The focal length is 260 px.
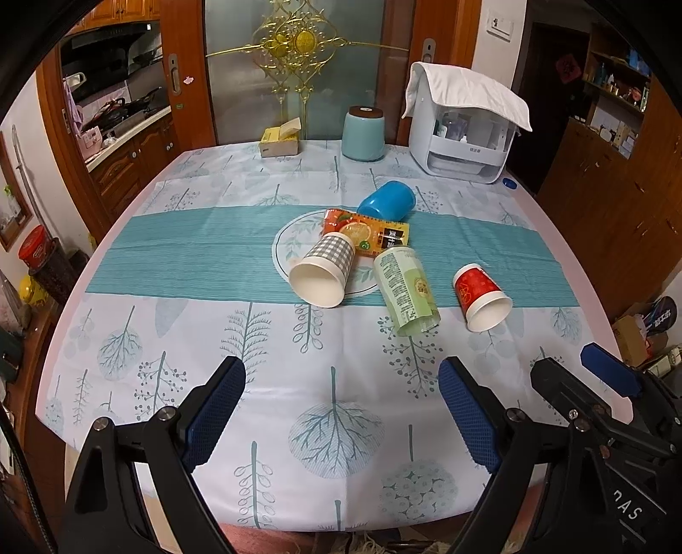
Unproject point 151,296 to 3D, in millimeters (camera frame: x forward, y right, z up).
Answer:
(336, -297, -12)

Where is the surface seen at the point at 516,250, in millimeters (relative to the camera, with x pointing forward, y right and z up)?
(450, 368, 80)

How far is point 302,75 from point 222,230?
547 mm

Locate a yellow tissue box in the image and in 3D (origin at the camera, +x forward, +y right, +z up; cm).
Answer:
(278, 141), at (59.5, -15.8, 38.7)

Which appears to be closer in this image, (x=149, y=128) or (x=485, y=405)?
(x=485, y=405)

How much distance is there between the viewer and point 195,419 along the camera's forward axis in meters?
0.065

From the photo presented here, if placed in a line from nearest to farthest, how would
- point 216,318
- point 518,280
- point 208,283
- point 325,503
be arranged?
point 325,503 < point 216,318 < point 208,283 < point 518,280

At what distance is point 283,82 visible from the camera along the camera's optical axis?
23.55 inches

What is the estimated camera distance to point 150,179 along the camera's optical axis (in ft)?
4.344

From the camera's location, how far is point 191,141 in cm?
69.1

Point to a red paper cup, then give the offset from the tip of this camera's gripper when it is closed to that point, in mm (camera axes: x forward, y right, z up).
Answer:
(481, 294), offset (168, 181, 28)

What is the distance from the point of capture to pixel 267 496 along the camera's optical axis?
0.649 ft

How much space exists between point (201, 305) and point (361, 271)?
239 millimetres

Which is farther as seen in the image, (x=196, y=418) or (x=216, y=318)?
(x=216, y=318)

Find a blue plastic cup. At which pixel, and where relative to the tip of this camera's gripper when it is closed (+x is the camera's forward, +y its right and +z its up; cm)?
[385, 200], offset (28.6, 7.8, 18.2)

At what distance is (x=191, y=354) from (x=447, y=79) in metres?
0.694

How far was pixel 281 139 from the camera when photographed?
60.0 cm

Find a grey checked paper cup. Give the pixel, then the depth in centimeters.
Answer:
[323,269], 29.7 centimeters

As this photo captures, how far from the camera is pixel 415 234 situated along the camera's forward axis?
0.451 m

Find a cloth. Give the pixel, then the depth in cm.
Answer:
(469, 89), 40.5 cm

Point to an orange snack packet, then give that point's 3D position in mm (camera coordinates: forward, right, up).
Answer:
[366,232], at (364, 39, 80)

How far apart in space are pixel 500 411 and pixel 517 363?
1.023ft

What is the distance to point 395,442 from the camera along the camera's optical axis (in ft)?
0.795
